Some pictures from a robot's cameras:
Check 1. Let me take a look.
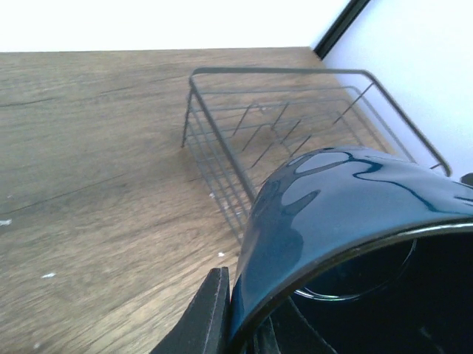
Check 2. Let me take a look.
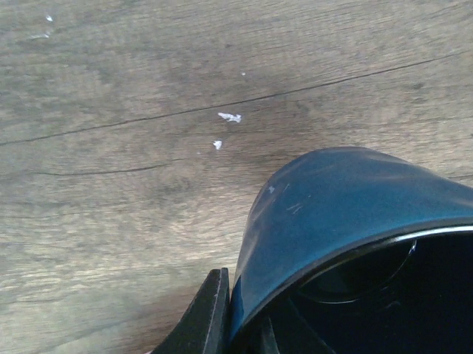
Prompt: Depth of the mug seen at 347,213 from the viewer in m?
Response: 0.064

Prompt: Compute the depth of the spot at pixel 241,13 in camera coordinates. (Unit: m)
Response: 0.183

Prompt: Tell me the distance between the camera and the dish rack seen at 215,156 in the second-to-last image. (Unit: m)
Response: 0.437

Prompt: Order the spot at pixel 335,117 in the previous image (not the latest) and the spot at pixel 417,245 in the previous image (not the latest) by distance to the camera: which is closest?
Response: spot at pixel 417,245 in the previous image (not the latest)

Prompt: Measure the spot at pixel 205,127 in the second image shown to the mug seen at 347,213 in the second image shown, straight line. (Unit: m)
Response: 0.141

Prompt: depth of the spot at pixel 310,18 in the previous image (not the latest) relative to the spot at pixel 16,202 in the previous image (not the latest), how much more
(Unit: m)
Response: 0.381

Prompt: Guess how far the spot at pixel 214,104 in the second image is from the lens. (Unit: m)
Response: 0.189

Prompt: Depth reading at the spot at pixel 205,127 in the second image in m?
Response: 0.191

